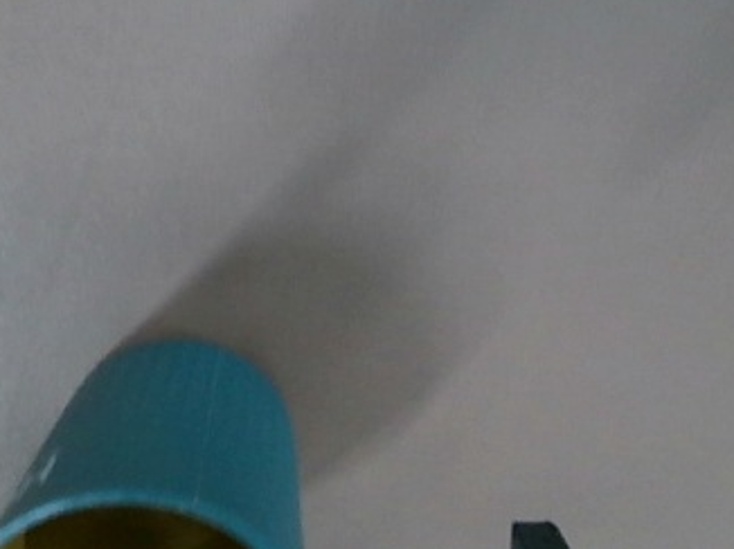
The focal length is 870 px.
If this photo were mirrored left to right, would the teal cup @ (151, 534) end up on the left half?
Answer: No.
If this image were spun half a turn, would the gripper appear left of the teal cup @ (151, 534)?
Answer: Yes.
